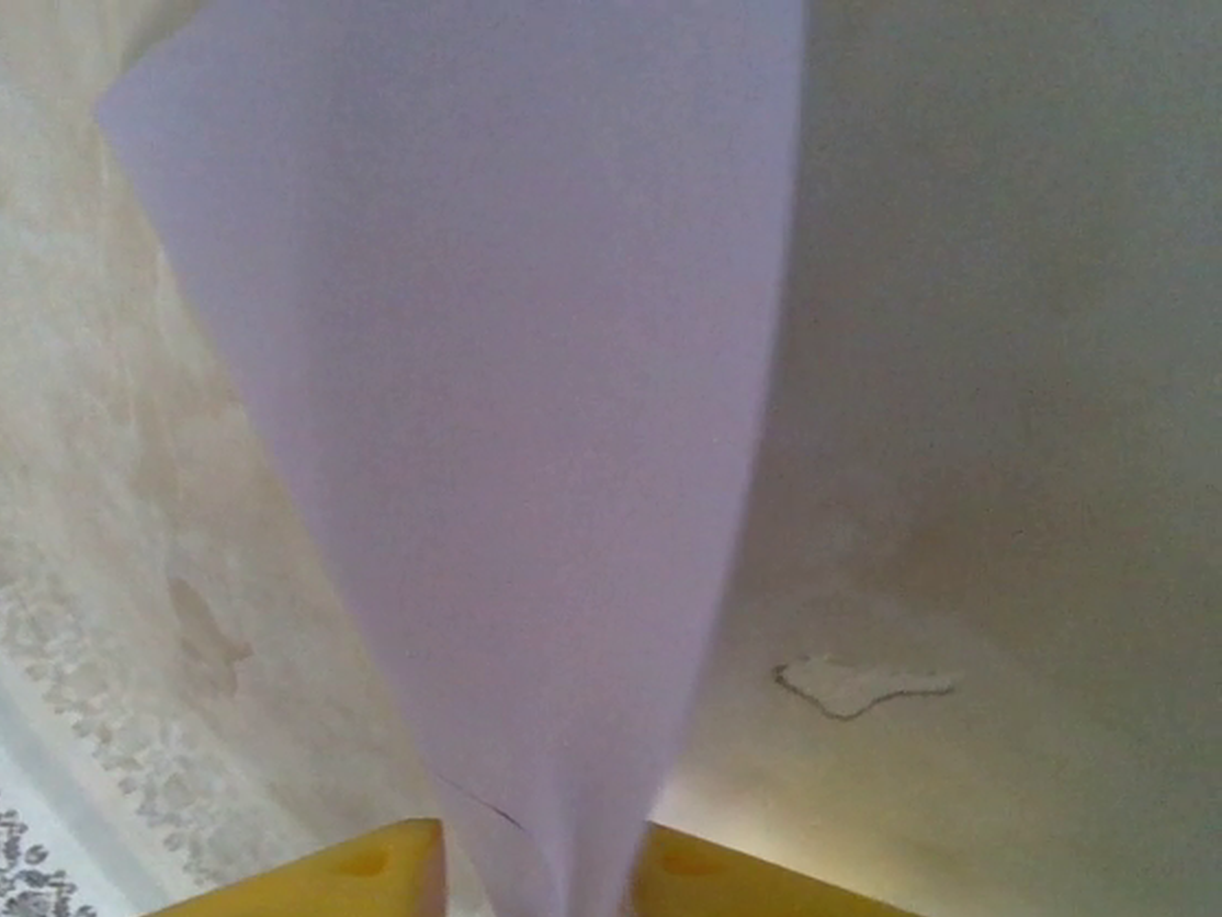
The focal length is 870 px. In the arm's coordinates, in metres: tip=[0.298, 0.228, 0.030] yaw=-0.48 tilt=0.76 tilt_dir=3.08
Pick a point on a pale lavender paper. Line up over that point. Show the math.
Pale lavender paper: at (472, 235)
Where the gripper would land: (635, 740)
Offset right in the image ≈ -0.024 m
Offset up in the image ≈ 0.056 m
Image right, in the arm's axes = (cos(yaw), sin(yaw)) = (cos(-0.48), sin(-0.48)) = (0.887, -0.462)
Image up, in the arm's axes = (-sin(yaw), cos(yaw)) = (0.462, 0.887)
Move = offset right × image right + offset up × image up = -0.024 × (0.887, -0.462) + 0.056 × (0.462, 0.887) = (0.005, 0.061) m
New position = tip + move = (0.298, 0.228) + (0.005, 0.061) = (0.303, 0.289) m
Length of the move = √(0.005² + 0.061²) = 0.061 m
Lined up before the move (within 0.02 m)? 0.061 ≥ 0.02, so no
